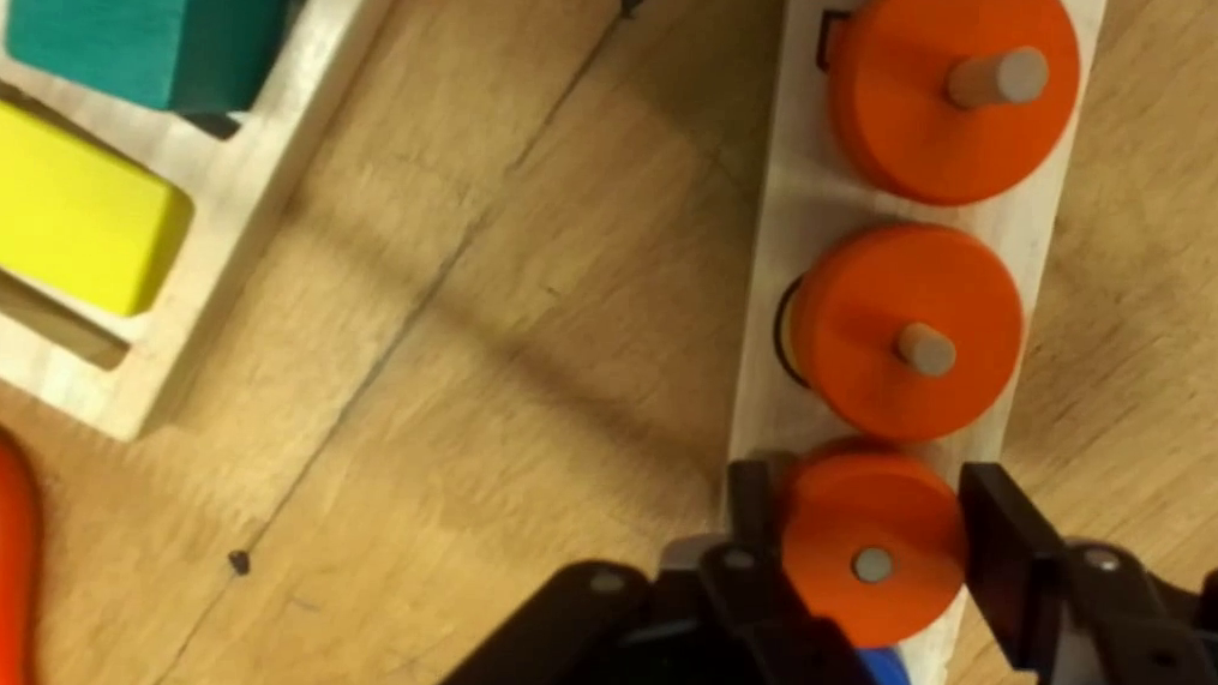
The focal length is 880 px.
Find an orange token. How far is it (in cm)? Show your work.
Pixel: (953, 66)
Edge pixels: (829, 85), (1079, 85)
Apparent size = 1079 - 829 = 250 px
Actual size ≈ 3.8 cm
Depth = focal length * actual size / apparent size = 880 * 3.8 / 250 = 13.4 cm
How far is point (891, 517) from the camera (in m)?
0.154
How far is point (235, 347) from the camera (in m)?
0.178
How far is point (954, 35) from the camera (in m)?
0.132
